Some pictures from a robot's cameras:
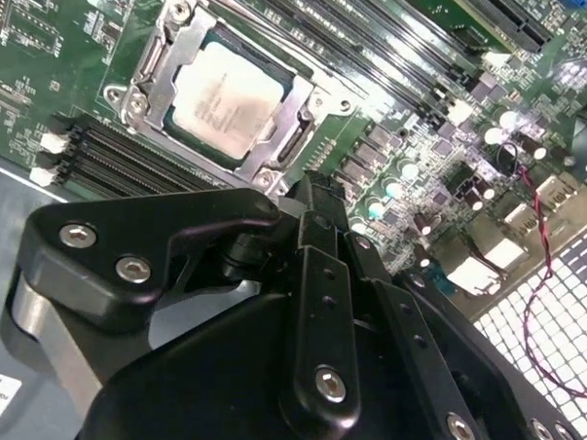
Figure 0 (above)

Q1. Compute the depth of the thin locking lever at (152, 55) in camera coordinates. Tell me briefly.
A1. About 16.5 cm.

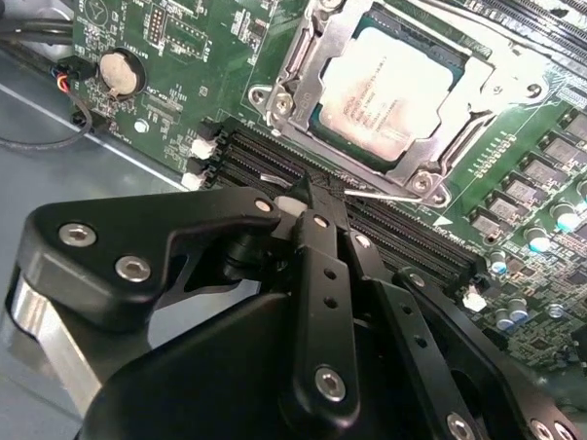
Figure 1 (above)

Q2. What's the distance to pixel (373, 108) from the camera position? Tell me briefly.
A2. That's 15.3 cm.

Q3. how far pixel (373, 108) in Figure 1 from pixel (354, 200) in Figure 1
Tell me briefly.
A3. That's roughly 4.8 cm.

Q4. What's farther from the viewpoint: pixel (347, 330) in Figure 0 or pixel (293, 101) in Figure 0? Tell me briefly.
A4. The more distant is pixel (293, 101) in Figure 0.

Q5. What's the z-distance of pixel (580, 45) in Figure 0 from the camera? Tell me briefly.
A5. 16.6 cm.

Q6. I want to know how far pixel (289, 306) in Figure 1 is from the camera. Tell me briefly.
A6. The depth is 8.4 cm.

